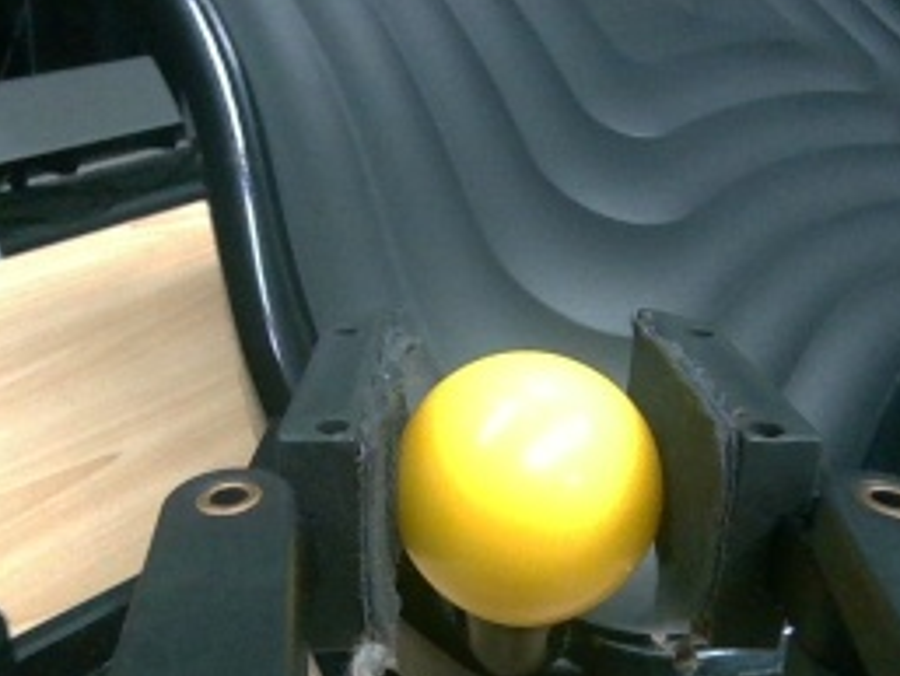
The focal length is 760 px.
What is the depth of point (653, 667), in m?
0.093
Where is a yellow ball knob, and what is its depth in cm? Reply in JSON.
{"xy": [530, 485], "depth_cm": 8.2}
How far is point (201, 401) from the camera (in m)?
0.316
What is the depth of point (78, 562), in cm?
24.8
